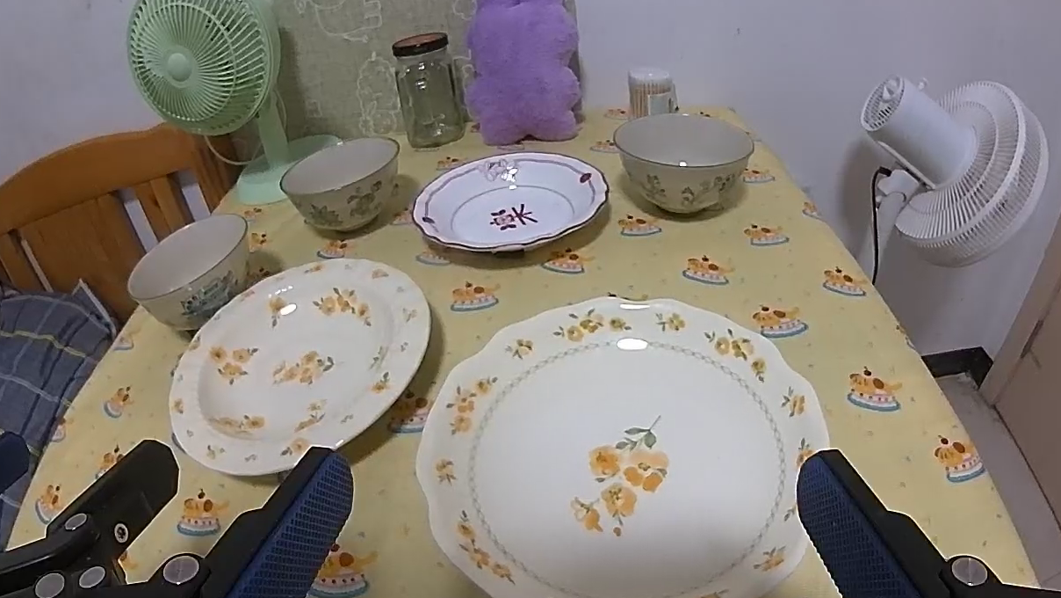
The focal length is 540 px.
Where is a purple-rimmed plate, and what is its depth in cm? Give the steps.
Pixel: (509, 214)
Edge pixels: (414, 221), (608, 184)
Size in pixels = √((608 - 414)² + (221 - 184)²) = 197 px
True size ≈ 17.7 cm
Distance from the camera = focal length × true size / size in pixels = 540 × 17.7 / 197 = 48.5 cm
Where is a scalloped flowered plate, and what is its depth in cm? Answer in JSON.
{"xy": [622, 463], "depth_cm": 28.6}
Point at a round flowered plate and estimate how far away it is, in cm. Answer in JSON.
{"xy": [301, 366], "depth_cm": 36.2}
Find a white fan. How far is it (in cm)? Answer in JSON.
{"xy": [956, 172], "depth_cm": 58.3}
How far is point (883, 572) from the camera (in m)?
0.069
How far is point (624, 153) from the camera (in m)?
0.447
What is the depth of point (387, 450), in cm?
30.7
